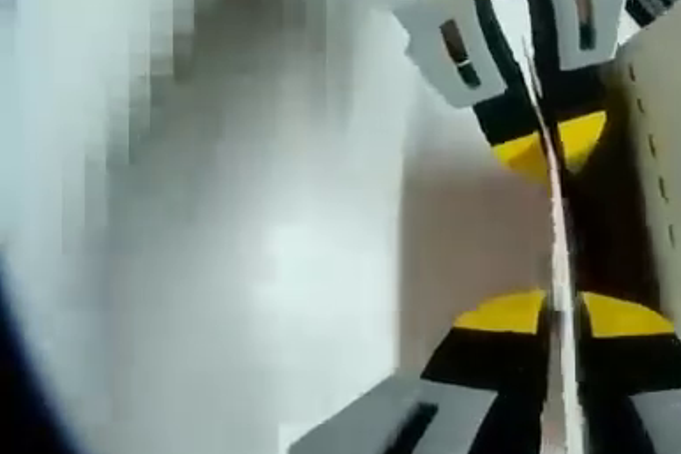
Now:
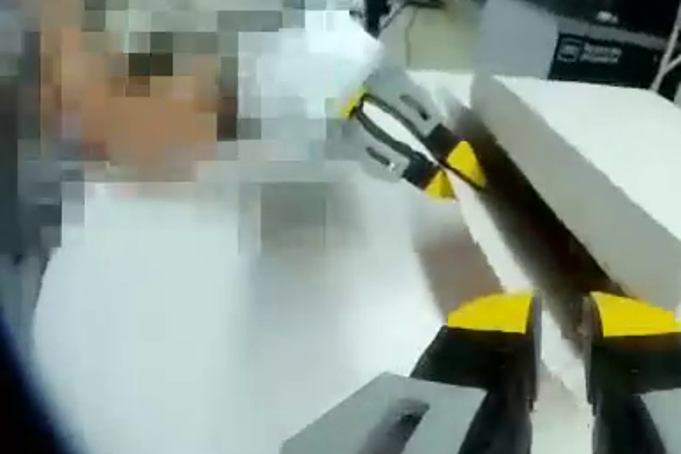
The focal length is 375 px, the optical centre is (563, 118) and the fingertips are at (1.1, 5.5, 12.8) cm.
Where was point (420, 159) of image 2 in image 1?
[519, 97]
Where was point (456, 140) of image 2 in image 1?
[594, 105]
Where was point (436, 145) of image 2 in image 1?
[559, 94]
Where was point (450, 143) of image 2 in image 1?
[582, 105]
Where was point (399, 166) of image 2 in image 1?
[483, 93]
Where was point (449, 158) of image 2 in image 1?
[563, 122]
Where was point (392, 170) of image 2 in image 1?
[470, 92]
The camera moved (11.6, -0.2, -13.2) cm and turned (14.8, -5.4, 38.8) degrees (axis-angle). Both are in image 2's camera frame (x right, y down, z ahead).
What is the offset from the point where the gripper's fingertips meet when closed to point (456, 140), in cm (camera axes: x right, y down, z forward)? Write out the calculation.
Match in image 1: (594, 105)
Lens distortion: small
Corrected for the turn = (594, 105) rotated by (-14.8, 5.4, -38.8) degrees = (645, 167)
Disparity in x = 645 - 456 = 189 px
Pixels from centre = 645 - 563 = 82 px
Depth = (focal length · move right - pixels from centre · move ahead) / disparity = (375 · 11.6 - 82 · (-13.2)) / 189 = (4350 - (-1082.4)) / 189 = 5432.4 / 189 = 28.7 cm
Right of the camera ≈ -8.4 cm
Down from the camera ≈ 1.7 cm
From the fingertips = (right, down, depth) - fingertips = (-8.4, 1.7, 28.7) - (1.1, 5.5, 12.8) = (-9.5, -3.8, 15.9) cm
Would closing now pinch that exact spot? no
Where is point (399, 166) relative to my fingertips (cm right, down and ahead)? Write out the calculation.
Match in image 1: (483, 93)
Lens distortion: too large to triangulate
Depth by eye ≈ 25.8 cm
Right of the camera ≈ -12.1 cm
Down from the camera ≈ 3.6 cm
From the fingertips = (right, down, depth) - fingertips = (-12.1, 3.6, 25.8) - (1.1, 5.5, 12.8) = (-13.2, -1.9, 13.0) cm
Would closing now pinch that exact spot? no
